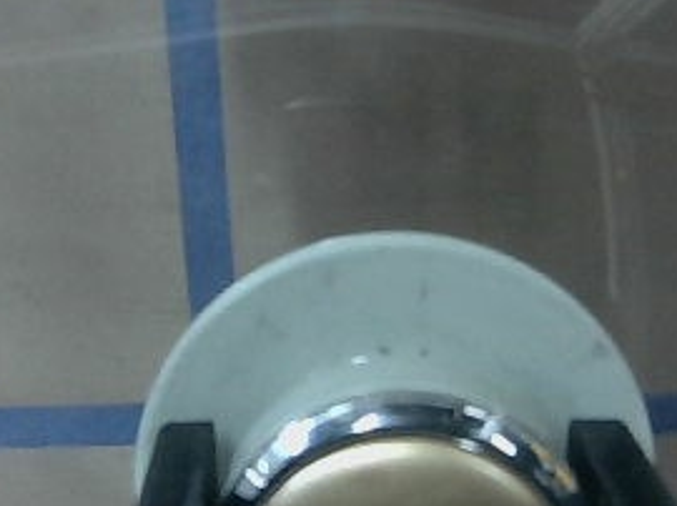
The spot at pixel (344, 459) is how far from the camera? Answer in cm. 12.6 centimeters.
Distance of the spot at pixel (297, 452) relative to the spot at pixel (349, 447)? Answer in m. 0.006 meters.
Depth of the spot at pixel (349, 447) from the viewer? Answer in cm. 12.6 centimeters.
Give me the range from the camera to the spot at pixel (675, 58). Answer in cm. 20.8 centimeters.
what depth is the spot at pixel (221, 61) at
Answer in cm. 23.2 centimeters.
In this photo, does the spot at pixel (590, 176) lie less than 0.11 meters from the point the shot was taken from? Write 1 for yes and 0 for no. 0
